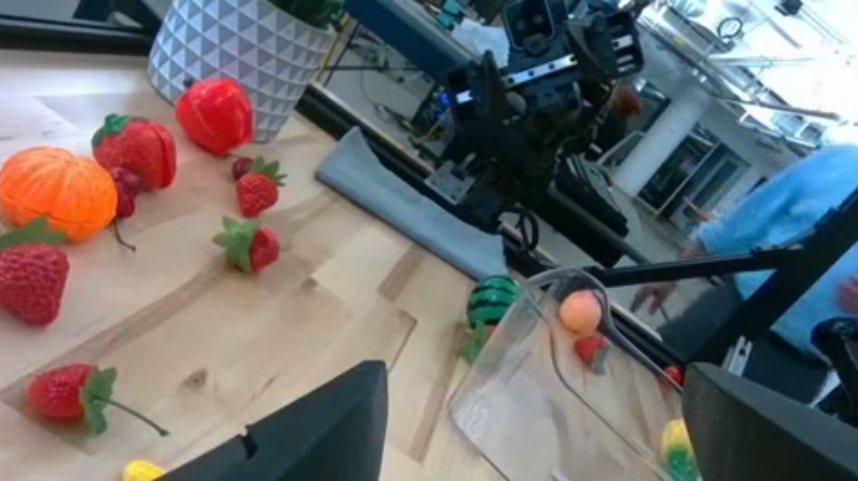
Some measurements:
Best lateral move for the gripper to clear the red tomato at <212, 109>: right.
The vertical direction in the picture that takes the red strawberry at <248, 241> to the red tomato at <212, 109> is up.
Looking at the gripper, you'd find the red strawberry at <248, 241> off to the left in this shot.
